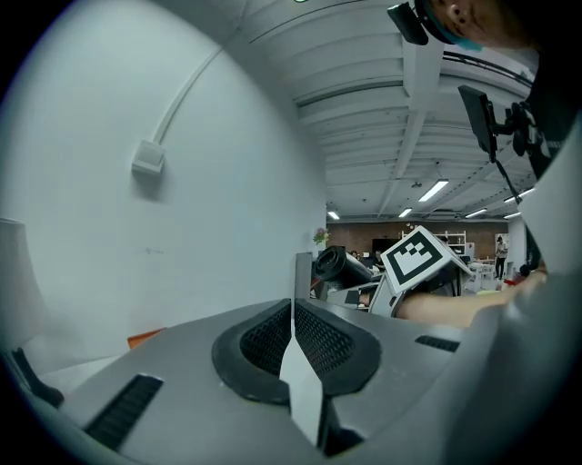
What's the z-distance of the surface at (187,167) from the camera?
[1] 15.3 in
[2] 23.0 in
[1] 15.3 in
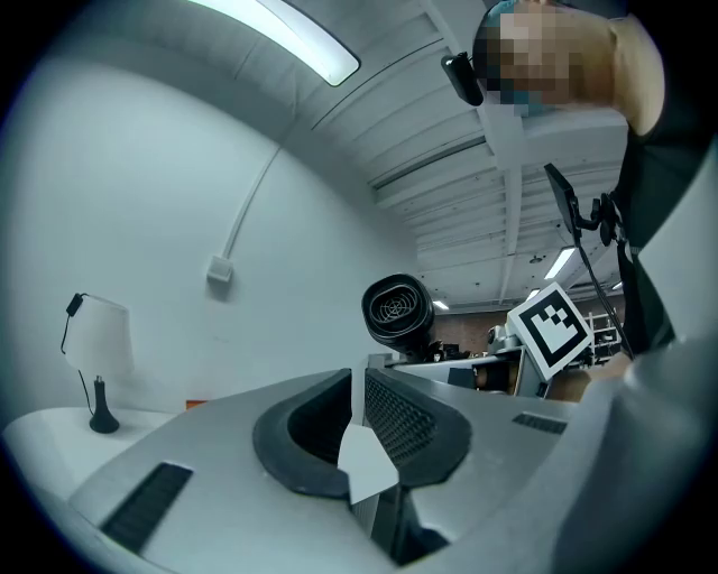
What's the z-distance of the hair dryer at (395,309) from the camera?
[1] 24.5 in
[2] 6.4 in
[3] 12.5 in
[2] 6.4 in
